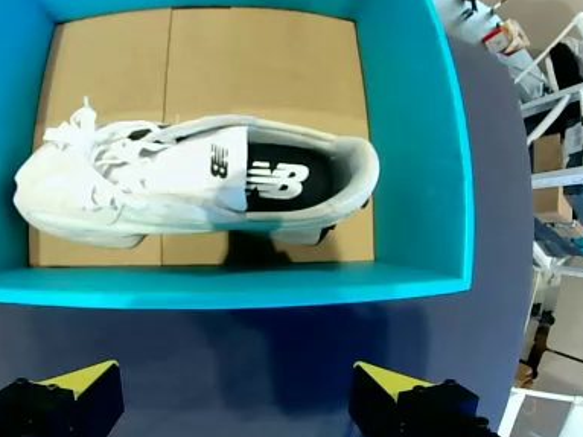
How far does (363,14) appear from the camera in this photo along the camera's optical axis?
31.3 centimetres

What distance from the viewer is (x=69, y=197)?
193 millimetres

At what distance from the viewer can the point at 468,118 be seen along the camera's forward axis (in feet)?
1.23

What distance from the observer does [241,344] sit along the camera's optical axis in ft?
0.95

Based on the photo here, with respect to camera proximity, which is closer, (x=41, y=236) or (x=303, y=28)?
(x=41, y=236)

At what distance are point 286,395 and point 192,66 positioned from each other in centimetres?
35.3

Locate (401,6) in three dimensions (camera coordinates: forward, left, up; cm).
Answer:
(24.1, -11.1, 19.8)

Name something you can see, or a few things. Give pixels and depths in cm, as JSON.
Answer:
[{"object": "white shoe", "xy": [194, 181], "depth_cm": 18.4}]

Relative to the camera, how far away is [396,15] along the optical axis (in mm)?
252

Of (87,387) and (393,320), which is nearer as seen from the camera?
(87,387)

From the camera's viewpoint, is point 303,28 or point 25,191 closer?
point 25,191

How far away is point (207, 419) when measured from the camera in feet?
0.91

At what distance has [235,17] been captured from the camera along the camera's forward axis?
30.3cm

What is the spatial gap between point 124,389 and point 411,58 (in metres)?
0.42

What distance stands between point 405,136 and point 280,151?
0.11 meters

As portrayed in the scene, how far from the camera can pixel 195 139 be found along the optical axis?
7.61 inches

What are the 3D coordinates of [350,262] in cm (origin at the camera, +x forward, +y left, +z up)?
(30.7, -5.8, -4.2)

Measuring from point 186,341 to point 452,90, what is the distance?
315 millimetres
